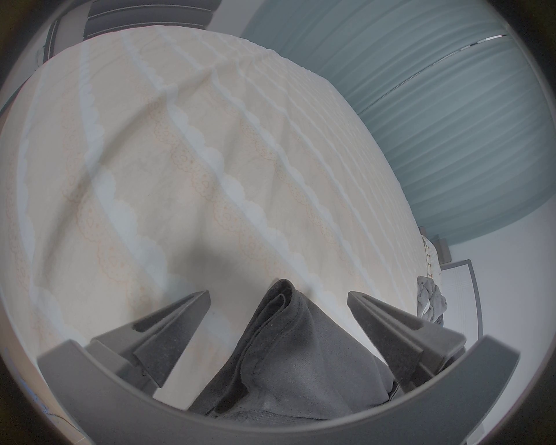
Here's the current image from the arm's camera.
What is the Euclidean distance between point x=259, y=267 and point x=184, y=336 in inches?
2.6 inches

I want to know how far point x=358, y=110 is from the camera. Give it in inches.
38.5 inches

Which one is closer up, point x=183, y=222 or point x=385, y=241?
Point x=183, y=222

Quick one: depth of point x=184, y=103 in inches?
4.2 inches

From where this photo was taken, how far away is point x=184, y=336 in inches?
2.3 inches

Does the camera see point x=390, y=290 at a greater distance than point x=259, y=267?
Yes

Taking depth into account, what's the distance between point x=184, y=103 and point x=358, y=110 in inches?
56.2 inches

